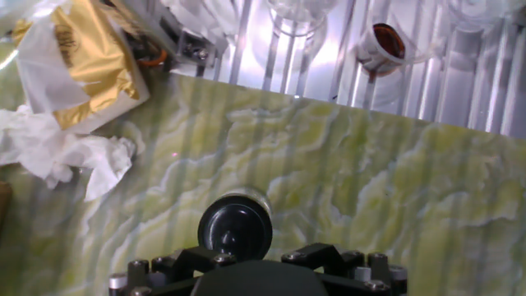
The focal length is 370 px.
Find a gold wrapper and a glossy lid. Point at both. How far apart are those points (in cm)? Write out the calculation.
Gold wrapper: pixel (78, 57), depth ≈ 35.8 cm
Glossy lid: pixel (234, 228), depth ≈ 28.4 cm
Offset across the image ≈ 21.5 cm
Depth offset = 35.8 − 28.4 = 7.4 cm
Straight-line distance = √(offset across the image² + depth offset²) = √(21.5² + 7.4²) = 22.7 cm
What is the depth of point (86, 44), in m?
0.362
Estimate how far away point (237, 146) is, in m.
0.426
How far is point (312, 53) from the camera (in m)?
0.430
